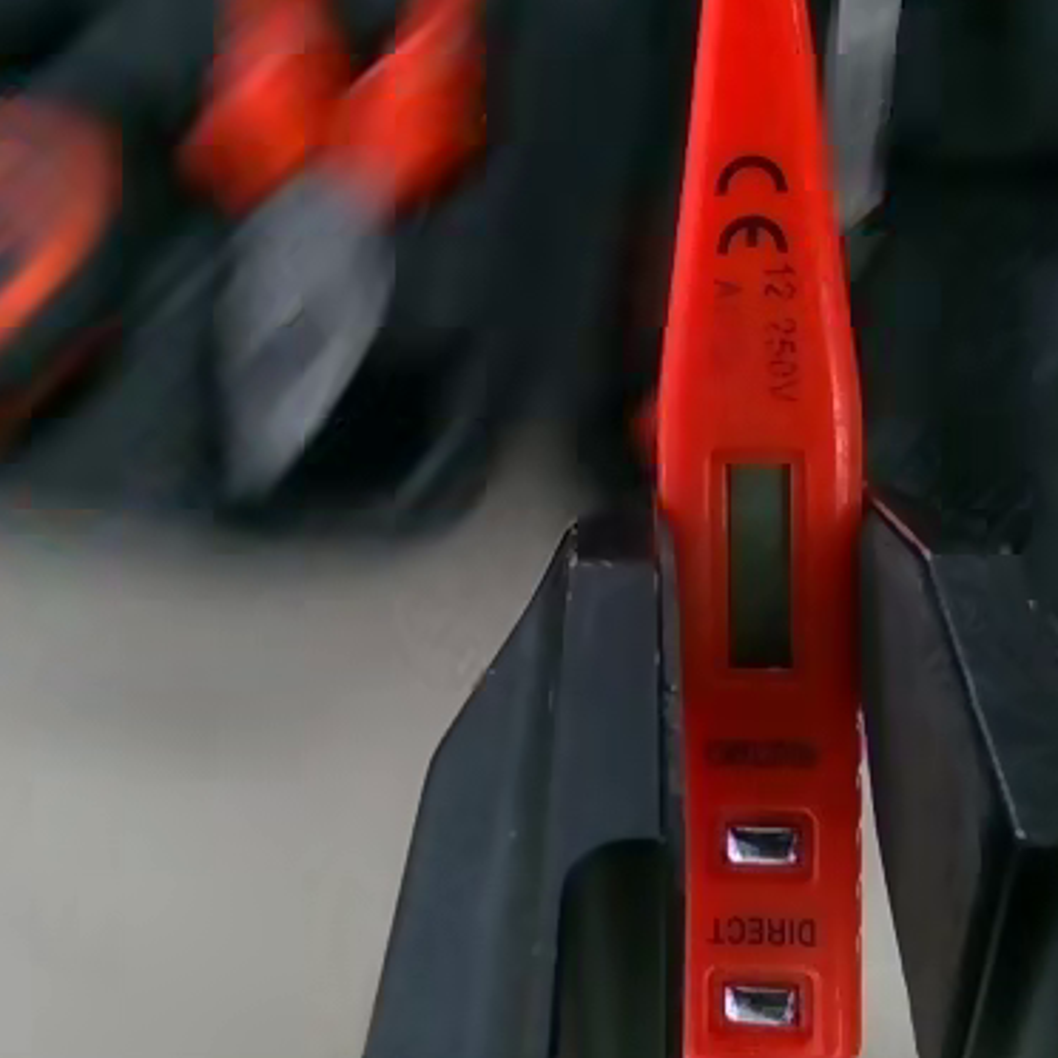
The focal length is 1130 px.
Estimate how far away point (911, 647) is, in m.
0.08
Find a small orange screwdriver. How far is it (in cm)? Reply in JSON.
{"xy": [757, 496], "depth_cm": 9.0}
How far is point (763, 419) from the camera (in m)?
0.09
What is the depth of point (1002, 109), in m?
0.19
